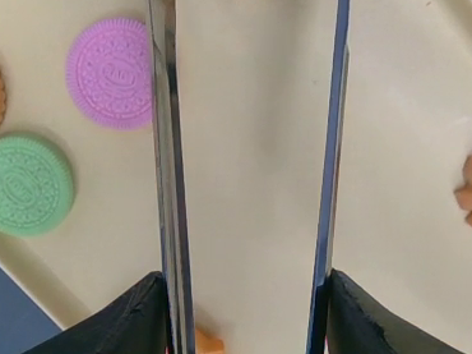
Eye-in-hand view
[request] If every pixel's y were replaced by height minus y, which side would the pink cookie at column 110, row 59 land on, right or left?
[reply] left
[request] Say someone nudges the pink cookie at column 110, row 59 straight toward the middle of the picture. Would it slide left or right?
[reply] right
